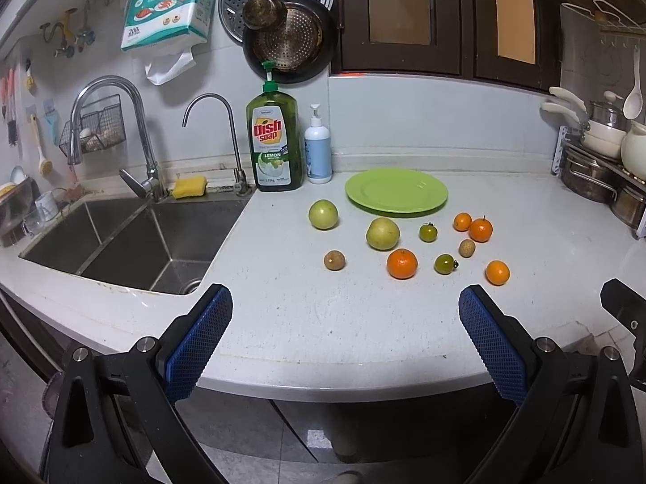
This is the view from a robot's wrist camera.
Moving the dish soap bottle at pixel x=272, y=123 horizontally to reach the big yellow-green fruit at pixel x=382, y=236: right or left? right
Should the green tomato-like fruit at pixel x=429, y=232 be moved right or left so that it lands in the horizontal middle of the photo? left
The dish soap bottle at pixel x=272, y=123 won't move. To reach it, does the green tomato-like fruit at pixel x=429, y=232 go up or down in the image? up
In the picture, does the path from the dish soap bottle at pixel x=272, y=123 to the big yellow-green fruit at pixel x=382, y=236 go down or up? down
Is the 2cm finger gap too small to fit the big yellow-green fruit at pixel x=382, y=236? Yes.
